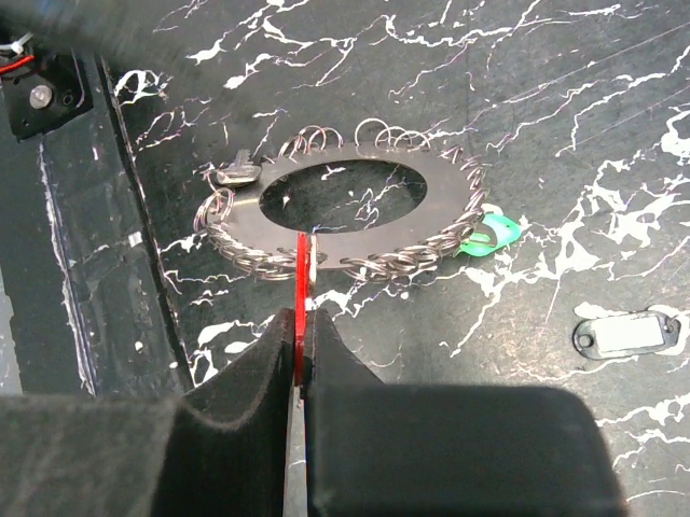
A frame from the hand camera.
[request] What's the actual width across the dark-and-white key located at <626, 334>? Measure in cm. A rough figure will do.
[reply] Something like 2 cm.
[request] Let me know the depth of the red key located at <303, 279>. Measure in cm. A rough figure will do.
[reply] I'd say 14 cm.
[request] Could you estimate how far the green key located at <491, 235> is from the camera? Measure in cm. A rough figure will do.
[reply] About 27 cm.
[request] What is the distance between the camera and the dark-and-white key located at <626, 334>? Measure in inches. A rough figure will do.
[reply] 10 in.
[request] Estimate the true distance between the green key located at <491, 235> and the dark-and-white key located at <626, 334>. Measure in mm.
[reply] ~86 mm
